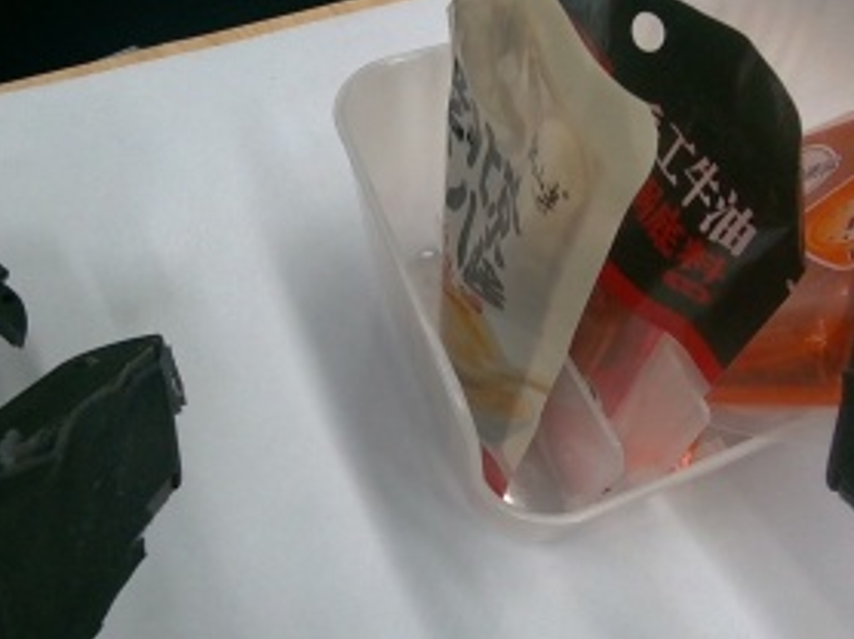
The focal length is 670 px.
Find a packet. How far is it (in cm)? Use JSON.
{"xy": [683, 244], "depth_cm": 14.4}
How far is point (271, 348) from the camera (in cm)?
25.9
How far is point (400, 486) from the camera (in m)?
0.233
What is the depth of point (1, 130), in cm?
31.6
